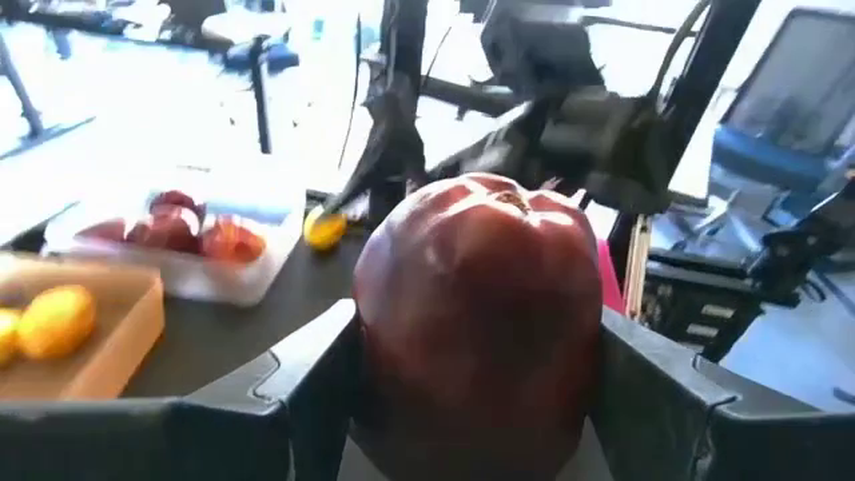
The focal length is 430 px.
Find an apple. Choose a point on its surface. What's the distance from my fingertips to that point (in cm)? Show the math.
Where the fingertips would meet: pixel (471, 320), depth ≈ 11.0 cm
Apple: pixel (480, 321), depth ≈ 8.2 cm
Forward = object depth − fingertip depth = 8.2 − 11.0 = -2.8 cm
Right of the fingertips ≈ -0.1 cm
Down from the fingertips ≈ -0.5 cm
Straight-line distance = √(forward² + right² + down²) = √((-2.8)² + (-0.1)² + (-0.5)²) = 2.8 cm
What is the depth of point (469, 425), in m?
0.08
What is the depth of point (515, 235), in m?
0.08
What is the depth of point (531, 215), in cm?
8.9
